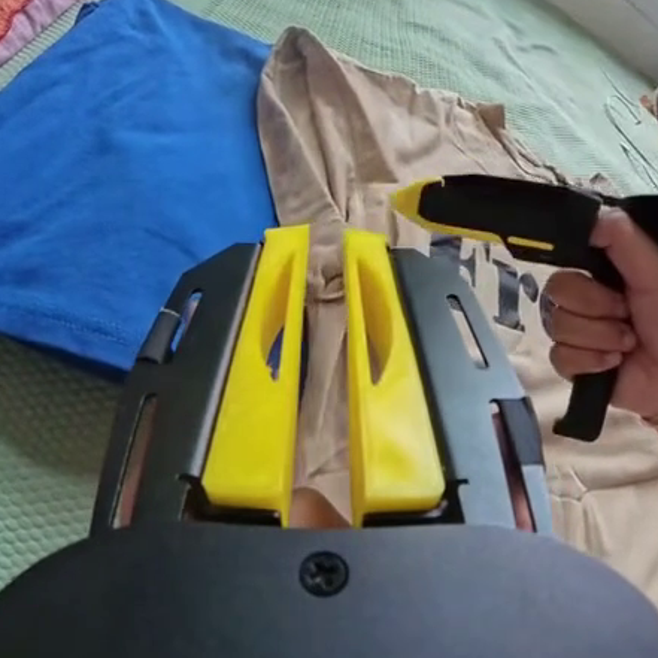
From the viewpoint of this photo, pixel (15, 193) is 0.195 metres away.
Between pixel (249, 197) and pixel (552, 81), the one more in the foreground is pixel (249, 197).
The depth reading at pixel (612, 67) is 1.076 metres.
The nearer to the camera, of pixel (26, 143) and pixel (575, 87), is pixel (26, 143).
